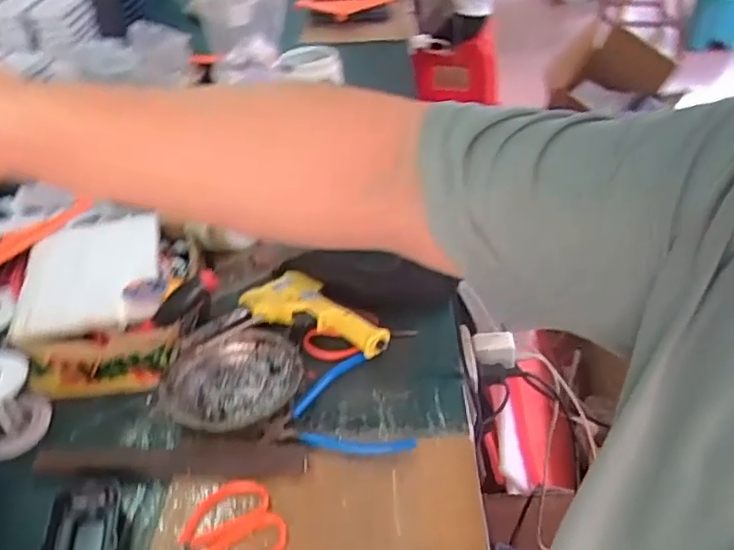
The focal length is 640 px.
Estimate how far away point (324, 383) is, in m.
0.59
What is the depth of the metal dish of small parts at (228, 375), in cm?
60.2
